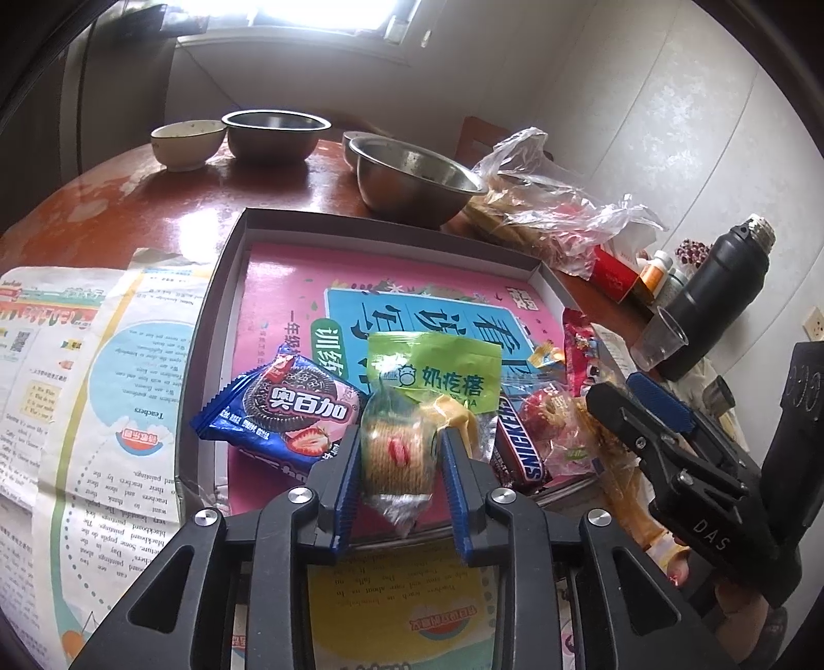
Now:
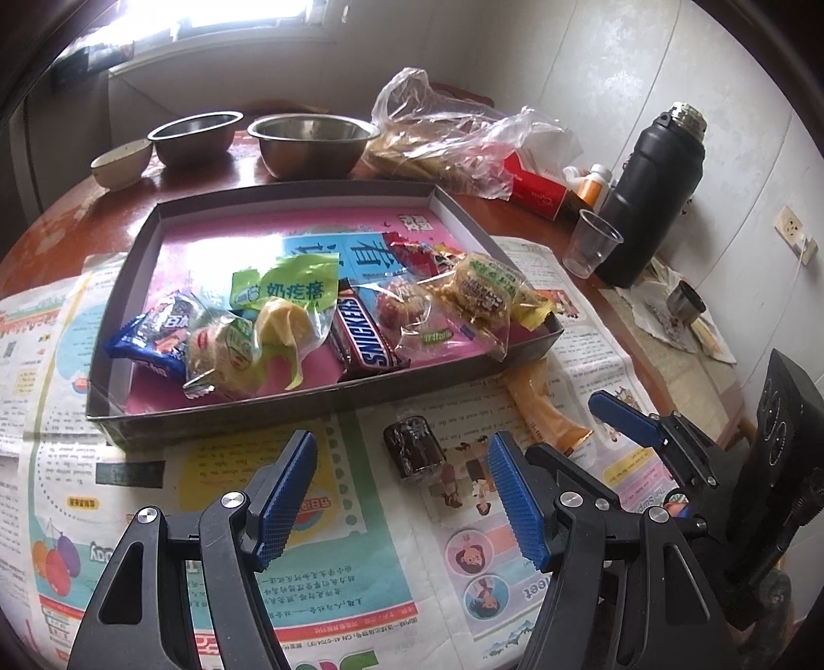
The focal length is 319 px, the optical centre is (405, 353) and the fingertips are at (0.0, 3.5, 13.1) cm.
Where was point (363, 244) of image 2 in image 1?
[484, 319]
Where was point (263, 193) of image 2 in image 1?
[371, 230]
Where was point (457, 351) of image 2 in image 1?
[593, 469]
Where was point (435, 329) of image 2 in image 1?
[579, 445]
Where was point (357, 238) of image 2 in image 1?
[476, 310]
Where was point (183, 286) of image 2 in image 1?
[285, 333]
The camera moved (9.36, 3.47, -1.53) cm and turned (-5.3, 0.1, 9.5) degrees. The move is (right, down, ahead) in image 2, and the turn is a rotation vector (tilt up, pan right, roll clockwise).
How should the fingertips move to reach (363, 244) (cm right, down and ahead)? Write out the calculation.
Same point in image 1: (484, 319)
Lens distortion: small
Without the rotation = (484, 319) rotated by (5.3, -0.1, -9.5) degrees = (475, 276)
Disparity in x = 475 - 363 = 112 px
Pixels from centre = 475 - 405 = 70 px
Depth = (focal length * move right - pixels from centre * move ahead) / disparity = (319 * 9.36 - 70 * (-1.53)) / 112 = (2985.84 - (-107.1)) / 112 = 3092.94 / 112 = 27.6 cm
Right of the camera ≈ -3.9 cm
Down from the camera ≈ -9.9 cm
Offset = (right, down, depth) - fingertips = (-3.9, -9.9, 27.6) - (0.0, 3.5, 13.1) = (-3.9, -13.4, 14.5) cm
Between the fingers? no
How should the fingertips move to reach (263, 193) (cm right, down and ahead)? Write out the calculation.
Same point in image 1: (371, 230)
Lens distortion: too large to triangulate
Depth ≈ 25.6 cm
Right of the camera ≈ -13.6 cm
Down from the camera ≈ -15.3 cm
Offset = (right, down, depth) - fingertips = (-13.6, -15.3, 25.6) - (0.0, 3.5, 13.1) = (-13.6, -18.8, 12.5) cm
Between the fingers? no
